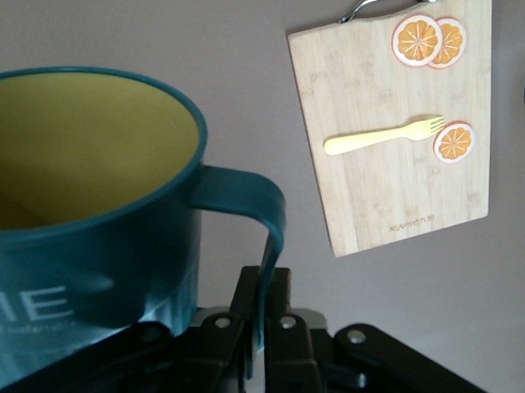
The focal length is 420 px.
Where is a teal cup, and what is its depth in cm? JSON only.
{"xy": [79, 184], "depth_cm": 15.0}
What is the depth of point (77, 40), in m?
0.439
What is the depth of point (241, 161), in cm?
53.3
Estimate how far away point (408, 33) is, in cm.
46.9
